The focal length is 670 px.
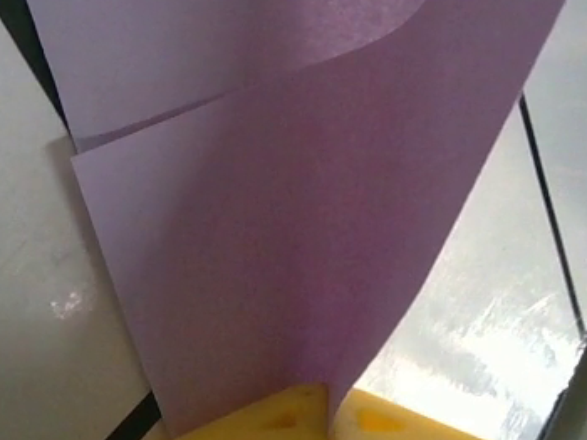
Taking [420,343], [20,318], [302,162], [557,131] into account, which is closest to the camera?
[20,318]

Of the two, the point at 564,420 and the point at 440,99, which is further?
the point at 564,420

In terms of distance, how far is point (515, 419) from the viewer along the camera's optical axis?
0.165 meters

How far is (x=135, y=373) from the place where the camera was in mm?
85

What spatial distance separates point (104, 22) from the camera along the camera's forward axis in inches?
3.03

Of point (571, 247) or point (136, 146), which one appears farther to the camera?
point (571, 247)

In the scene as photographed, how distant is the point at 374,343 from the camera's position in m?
0.109

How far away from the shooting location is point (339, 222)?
0.102 m

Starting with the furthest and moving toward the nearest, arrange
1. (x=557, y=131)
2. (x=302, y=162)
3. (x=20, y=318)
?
1. (x=557, y=131)
2. (x=302, y=162)
3. (x=20, y=318)

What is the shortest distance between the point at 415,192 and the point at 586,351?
0.120 metres

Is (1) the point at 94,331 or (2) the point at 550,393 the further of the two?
(2) the point at 550,393

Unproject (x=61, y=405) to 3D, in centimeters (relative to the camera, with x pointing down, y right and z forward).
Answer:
(2.1, -2.7, 7.8)

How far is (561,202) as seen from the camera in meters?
0.177

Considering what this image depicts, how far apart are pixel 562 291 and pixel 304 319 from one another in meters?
0.109

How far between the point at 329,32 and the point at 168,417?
0.197 feet

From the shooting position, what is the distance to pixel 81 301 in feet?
0.259

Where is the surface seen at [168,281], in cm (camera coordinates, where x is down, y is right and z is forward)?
(0.8, -1.6, 8.6)

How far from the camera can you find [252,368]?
0.316 feet

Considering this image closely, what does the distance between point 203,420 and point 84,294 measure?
2.6 cm

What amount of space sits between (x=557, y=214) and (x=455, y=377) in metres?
0.061

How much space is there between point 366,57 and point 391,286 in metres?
0.038

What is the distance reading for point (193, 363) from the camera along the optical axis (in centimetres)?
9.0

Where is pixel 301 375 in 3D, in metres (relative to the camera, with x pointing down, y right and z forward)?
(0.023, 0.001, 0.101)
